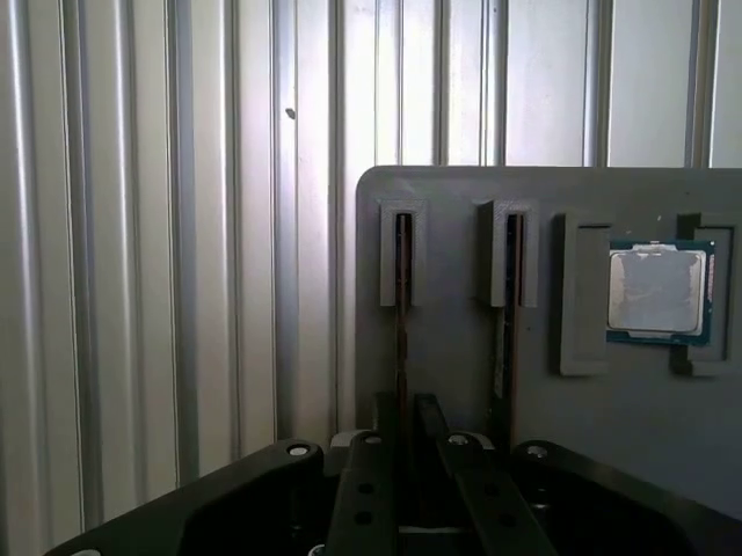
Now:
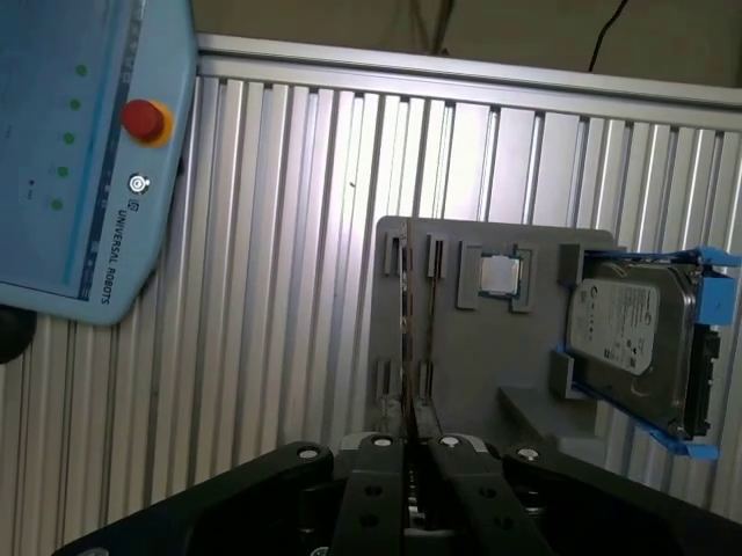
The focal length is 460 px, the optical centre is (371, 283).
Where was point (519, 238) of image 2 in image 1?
[692, 200]
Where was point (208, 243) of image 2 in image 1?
out of view
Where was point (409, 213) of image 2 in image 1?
[430, 160]
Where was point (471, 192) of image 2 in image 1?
[569, 102]
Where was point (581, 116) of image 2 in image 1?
out of view
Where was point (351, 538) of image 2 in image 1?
on the gripper
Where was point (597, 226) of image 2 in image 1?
out of view
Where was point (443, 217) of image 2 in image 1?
[509, 163]
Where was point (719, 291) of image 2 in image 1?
out of view
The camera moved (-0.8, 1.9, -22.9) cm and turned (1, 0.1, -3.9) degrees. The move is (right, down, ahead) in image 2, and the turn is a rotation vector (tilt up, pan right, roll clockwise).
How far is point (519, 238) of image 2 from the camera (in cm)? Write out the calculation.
Match in image 1: (692, 200)
Lens distortion: small
Without the rotation = (692, 200) rotated by (-1, -0.1, 3.9) degrees = (695, 230)
Parallax in x = 695 − 519 = 176 px
Pixels from centre = 695 − 371 = 324 px
Depth = (focal length × move right − pixels from centre × move ahead) / parallax = (460 × (-0.8) − 324 × (-22.9)) / 176 = (-368 − (-7419.6)) / 176 = 7051.6 / 176 = 40.1 cm
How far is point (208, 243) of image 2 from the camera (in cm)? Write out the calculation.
Match in image 1: out of view, so can't triangulate
Depth by eye ≈ 41.0 cm
